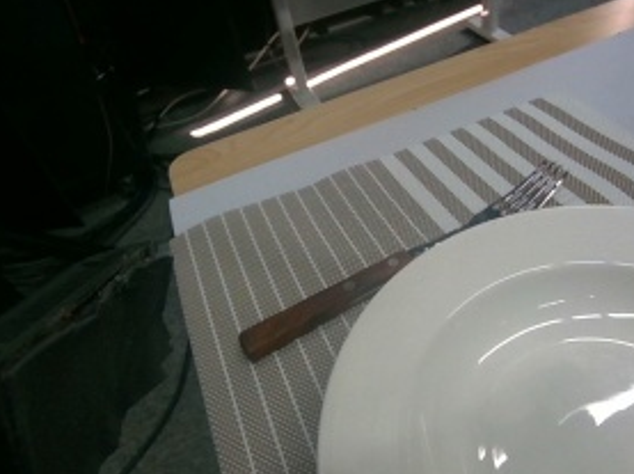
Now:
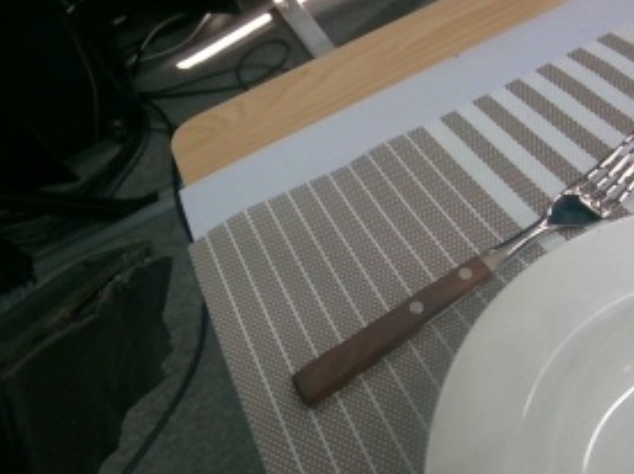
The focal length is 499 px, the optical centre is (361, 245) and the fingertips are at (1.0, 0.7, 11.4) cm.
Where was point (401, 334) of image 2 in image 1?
[334, 306]
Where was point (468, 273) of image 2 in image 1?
[395, 261]
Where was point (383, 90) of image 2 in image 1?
[353, 135]
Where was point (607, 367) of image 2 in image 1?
[492, 322]
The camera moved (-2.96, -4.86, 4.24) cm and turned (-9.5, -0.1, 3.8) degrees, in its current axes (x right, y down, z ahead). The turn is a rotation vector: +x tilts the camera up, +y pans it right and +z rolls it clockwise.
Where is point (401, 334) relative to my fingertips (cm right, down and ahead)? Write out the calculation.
Same point in image 1: (334, 306)
Lens distortion: small
Without the rotation = (334, 306) rotated by (9.5, 0.1, -3.8) degrees = (336, 225)
Shift in y = 225 - 334 = -109 px
Pixels from centre = 225 - 245 = -20 px
Depth = (focal length · move down - pixels from centre · move ahead) / shift = (499 · (-4.86) - (-20) · 4.24) / (-109) = (-2425.14 - (-84.8)) / (-109) = -2340.34 / (-109) = 21.5 cm
Right of the camera = (x - centre x) · depth / focal length = (401 - 361) · 21.5 / 499 = 1.7 cm
Down from the camera = (y - centre y) · depth / focal length = (334 - 245) · 21.5 / 499 = 3.8 cm
From the fingertips = (right, down, depth) - fingertips = (1.7, 3.8, 21.5) - (1.0, 0.7, 11.4) = (0.7, 3.1, 10.1) cm
Between the fingers? no
